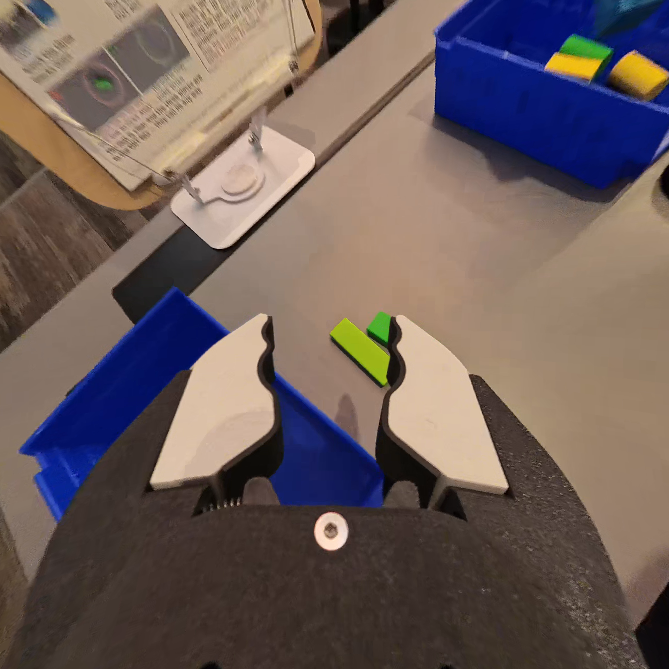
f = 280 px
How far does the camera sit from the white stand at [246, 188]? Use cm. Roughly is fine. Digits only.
45

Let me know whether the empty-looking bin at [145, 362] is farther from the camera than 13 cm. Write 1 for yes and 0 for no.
1

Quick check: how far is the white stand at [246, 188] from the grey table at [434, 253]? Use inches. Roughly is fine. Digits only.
12

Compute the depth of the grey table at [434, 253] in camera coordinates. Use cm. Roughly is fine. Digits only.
37

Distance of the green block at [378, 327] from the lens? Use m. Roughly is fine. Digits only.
0.33

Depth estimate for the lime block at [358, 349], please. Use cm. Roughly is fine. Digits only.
33

